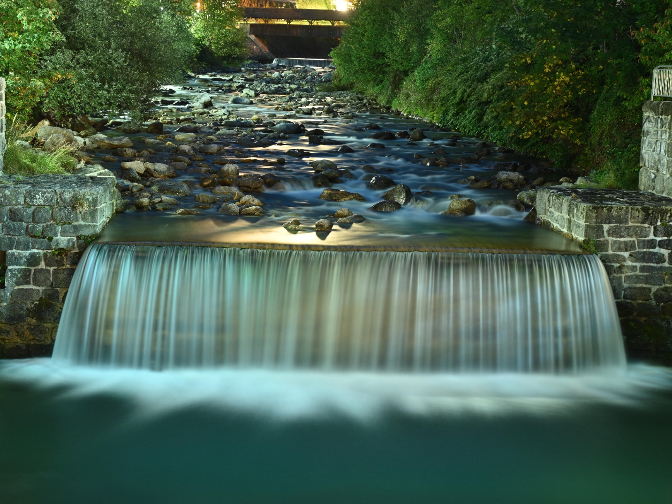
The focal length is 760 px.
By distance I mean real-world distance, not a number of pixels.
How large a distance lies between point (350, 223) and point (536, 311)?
4.08 meters

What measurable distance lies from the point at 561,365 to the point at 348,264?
3226 mm

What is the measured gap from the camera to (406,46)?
36907mm

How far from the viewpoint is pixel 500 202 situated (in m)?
15.1

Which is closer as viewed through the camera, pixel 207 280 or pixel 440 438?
pixel 440 438

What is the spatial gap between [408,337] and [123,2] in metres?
20.7

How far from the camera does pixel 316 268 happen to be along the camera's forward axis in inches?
411

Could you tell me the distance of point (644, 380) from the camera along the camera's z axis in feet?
33.8

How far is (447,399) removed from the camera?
9.54 m

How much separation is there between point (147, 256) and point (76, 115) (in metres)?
14.4

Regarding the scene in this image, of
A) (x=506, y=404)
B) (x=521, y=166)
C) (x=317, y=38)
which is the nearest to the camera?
(x=506, y=404)

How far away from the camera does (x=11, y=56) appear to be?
15.1m

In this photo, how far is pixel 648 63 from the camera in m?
15.0

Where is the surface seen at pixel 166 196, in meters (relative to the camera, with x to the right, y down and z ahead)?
(-3.27, -1.07, 14.58)

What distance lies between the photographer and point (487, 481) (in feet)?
25.6

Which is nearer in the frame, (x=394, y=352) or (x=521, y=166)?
(x=394, y=352)

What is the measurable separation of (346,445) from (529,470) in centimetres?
200

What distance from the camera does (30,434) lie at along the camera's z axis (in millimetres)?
8530

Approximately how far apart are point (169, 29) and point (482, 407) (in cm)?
2708

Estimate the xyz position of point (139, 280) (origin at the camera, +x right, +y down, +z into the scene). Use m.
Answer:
(-2.69, 0.39, 10.42)

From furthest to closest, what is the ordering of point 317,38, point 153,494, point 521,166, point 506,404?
1. point 317,38
2. point 521,166
3. point 506,404
4. point 153,494

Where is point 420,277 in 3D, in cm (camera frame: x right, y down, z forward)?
(117, 36, 1042)
